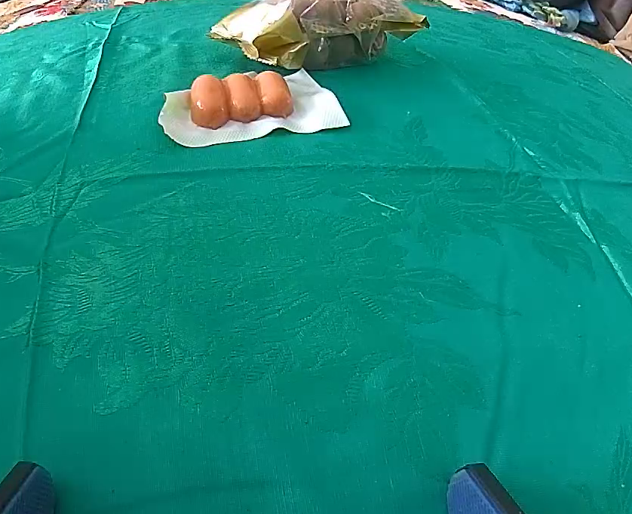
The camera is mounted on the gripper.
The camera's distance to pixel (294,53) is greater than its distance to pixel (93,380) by 134 millimeters.
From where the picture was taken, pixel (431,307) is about 156 millimeters away.
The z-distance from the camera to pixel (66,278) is 147 millimeters.
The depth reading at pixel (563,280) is 177 millimeters.
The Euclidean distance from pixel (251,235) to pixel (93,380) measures 78 millimeters.
